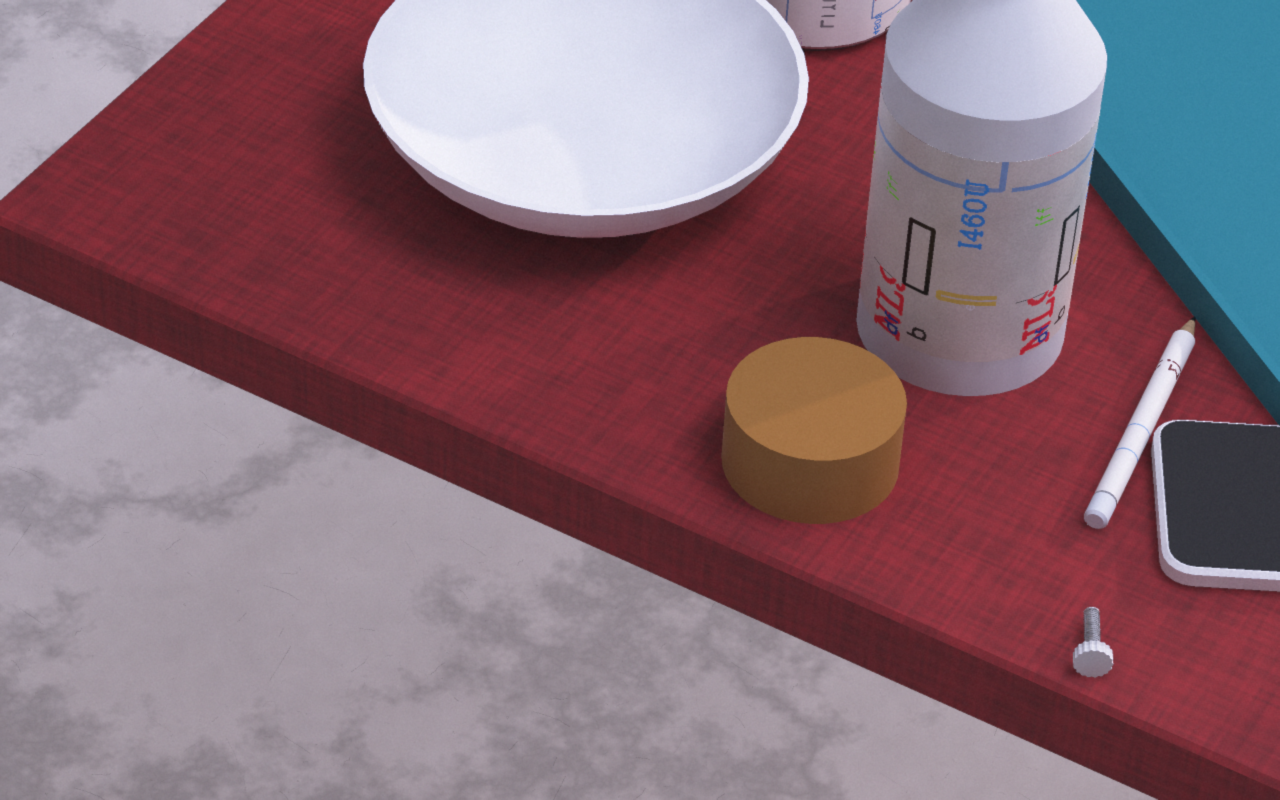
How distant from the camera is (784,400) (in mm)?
1206

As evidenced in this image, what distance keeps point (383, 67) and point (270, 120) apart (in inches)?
1.98

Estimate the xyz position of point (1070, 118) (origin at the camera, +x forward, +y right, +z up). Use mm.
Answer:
(1182, 132, 86)

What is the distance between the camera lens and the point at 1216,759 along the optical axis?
114.2 cm

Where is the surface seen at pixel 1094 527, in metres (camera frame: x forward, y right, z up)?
(1.208, 0.142, -0.040)

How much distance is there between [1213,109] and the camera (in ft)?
4.465

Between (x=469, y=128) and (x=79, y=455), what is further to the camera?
(x=79, y=455)

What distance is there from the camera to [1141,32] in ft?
4.566

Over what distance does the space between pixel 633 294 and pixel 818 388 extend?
0.097 m

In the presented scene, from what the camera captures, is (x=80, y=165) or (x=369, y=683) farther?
(x=369, y=683)

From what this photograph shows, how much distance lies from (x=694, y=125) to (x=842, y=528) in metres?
0.197

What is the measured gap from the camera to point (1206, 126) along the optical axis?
1.354 meters

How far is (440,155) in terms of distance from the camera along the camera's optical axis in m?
1.314

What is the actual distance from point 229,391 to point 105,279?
88.0cm

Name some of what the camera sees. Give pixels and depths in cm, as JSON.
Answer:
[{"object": "bolt", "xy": [1092, 648], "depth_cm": 115.5}, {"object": "pen", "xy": [1140, 427], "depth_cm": 123.3}]

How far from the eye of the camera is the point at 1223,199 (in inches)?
52.16

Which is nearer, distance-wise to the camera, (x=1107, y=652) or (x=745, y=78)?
(x=1107, y=652)

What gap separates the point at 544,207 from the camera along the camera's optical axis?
4.116ft
